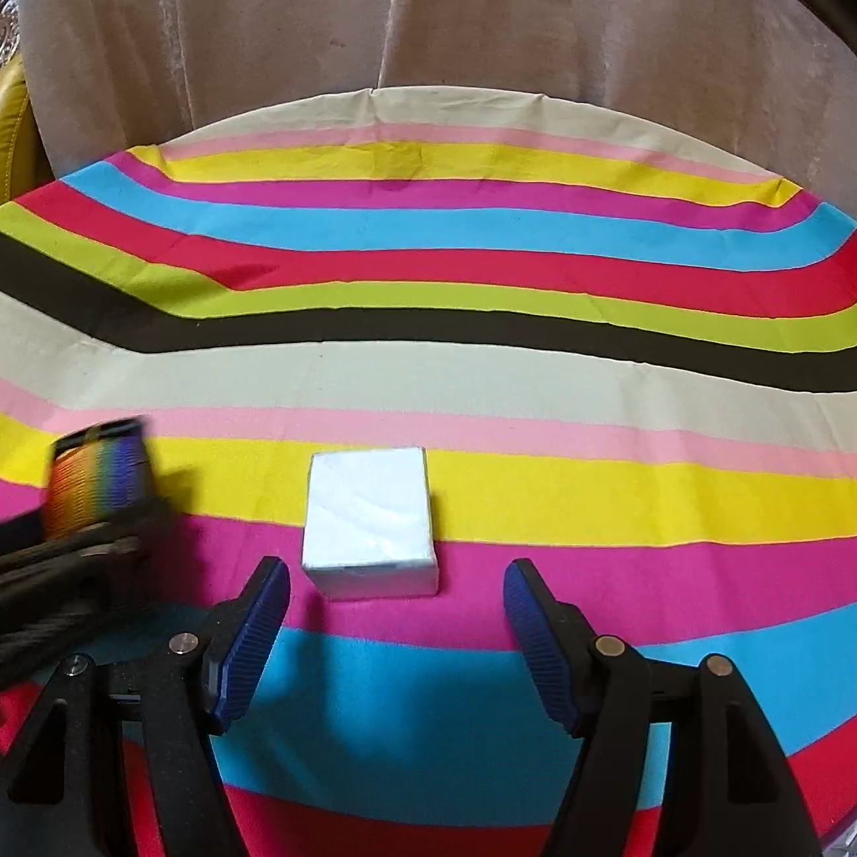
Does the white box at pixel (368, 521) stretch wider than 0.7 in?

yes

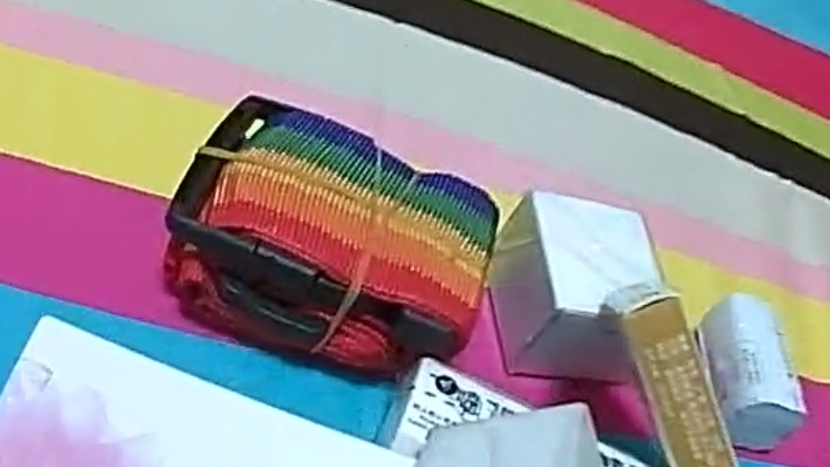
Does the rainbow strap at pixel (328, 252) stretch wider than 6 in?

no

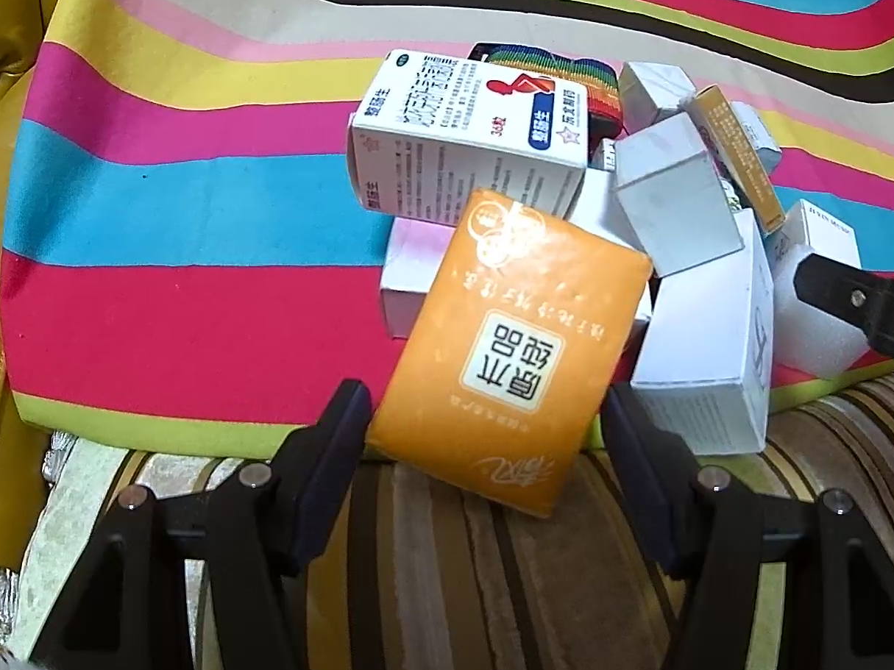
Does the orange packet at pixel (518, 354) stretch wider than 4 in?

no

